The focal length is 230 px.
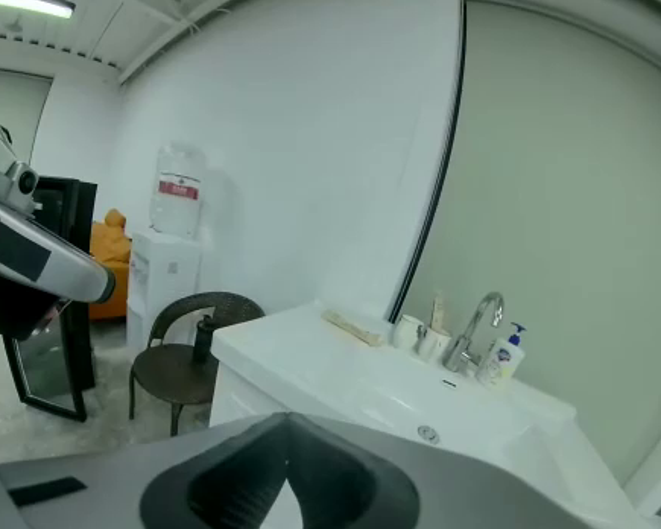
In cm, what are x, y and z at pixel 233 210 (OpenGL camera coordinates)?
(-47.4, 27.9, -107.5)

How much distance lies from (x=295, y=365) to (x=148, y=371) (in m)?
0.687

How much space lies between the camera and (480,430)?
37.4 cm

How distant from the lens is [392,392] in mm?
425

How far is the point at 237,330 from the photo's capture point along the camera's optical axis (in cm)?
42.5

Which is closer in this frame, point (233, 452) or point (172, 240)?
point (233, 452)

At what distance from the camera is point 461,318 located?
77.2 cm

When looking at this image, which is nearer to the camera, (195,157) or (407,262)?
(407,262)

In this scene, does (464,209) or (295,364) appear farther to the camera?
(464,209)

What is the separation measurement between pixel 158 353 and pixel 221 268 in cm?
51.7

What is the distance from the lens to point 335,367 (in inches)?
17.69

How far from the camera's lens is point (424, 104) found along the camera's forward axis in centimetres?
73.0

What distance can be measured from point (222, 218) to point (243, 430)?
3.911 ft

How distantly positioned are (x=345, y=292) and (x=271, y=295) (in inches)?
13.39

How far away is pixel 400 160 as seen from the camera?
763 mm

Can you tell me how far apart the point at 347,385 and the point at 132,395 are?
0.977 m

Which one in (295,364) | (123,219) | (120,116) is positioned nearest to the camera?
(295,364)

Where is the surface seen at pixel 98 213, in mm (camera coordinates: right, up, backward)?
(-2808, 750, -1994)

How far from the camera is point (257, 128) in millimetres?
1035

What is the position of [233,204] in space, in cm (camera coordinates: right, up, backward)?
(-47.5, 31.0, -107.6)

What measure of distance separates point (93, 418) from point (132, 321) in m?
0.555

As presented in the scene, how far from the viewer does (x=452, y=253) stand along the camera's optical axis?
2.624ft

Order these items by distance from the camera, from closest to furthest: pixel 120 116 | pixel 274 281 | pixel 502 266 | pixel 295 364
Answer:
pixel 295 364 → pixel 502 266 → pixel 274 281 → pixel 120 116
